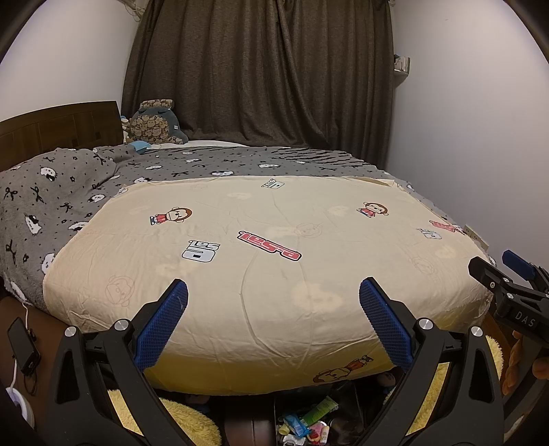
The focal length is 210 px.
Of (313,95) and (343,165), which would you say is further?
(313,95)

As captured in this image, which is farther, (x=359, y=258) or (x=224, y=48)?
(x=224, y=48)

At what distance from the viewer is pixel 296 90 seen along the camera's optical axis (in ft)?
4.863

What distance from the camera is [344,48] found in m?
1.364

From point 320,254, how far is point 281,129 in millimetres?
1509

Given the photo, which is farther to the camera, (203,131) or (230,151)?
(203,131)

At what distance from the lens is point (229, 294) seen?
0.306m

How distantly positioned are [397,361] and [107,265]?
1.524 feet

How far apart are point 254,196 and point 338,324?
45.5 cm

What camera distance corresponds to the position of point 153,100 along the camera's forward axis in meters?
1.421

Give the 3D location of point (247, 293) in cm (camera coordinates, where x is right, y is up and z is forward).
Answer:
(-4.2, -11.0, 31.2)

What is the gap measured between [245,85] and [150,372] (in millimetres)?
1815

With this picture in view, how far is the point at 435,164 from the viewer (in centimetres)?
131.9

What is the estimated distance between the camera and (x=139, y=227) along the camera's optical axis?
45.3cm

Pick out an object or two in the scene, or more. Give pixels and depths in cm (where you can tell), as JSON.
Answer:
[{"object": "trash", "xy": [307, 423]}, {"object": "plush toy", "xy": [156, 121], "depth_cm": 141.5}, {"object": "cream cartoon-print cover", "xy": [274, 247], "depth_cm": 42.2}, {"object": "grey blanket", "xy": [68, 199]}, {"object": "wooden headboard", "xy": [58, 123]}]

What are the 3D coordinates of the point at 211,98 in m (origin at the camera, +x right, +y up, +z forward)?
(-0.526, 1.020, 1.493)

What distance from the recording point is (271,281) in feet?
1.109

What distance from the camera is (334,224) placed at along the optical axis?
0.517 metres
